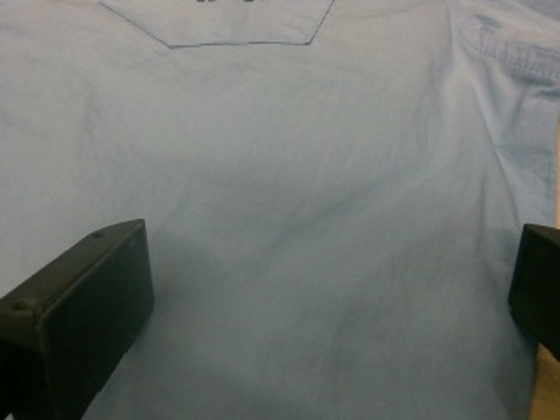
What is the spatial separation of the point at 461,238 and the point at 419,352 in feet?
0.095

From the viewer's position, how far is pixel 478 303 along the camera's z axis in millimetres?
84

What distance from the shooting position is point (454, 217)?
0.301 feet

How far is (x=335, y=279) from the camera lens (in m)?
0.087

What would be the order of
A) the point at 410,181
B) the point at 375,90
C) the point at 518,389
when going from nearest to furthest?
1. the point at 518,389
2. the point at 410,181
3. the point at 375,90

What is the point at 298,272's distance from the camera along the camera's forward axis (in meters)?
0.088

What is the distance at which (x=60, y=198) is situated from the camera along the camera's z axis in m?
0.098

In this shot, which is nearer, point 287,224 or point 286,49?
point 287,224

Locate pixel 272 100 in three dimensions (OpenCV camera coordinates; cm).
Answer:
(-0.2, -3.3, 11.6)

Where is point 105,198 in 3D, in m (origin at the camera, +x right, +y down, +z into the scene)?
(-0.044, -0.003, 0.098)

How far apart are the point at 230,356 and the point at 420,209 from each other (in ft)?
0.185

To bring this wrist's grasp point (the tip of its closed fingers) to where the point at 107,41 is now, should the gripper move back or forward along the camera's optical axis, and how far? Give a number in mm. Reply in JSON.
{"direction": "forward", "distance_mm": 32}

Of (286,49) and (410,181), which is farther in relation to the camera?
(286,49)

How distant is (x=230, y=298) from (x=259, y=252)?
1.2cm

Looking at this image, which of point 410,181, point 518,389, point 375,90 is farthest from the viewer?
point 375,90

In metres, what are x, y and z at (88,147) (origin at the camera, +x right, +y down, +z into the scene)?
(-0.052, -0.017, 0.105)

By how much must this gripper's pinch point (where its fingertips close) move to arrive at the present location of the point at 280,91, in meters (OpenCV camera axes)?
(-0.013, -0.043, 0.007)

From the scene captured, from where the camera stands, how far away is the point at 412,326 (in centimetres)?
8.2

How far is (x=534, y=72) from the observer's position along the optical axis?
0.115 m

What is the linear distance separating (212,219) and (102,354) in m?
0.038

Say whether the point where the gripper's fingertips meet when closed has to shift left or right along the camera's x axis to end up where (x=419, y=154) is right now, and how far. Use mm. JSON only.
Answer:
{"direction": "right", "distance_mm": 24}

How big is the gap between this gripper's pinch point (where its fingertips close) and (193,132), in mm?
48

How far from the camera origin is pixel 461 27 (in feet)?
0.452

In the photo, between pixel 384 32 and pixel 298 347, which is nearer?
pixel 298 347

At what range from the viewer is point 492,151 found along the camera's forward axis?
10.0 cm
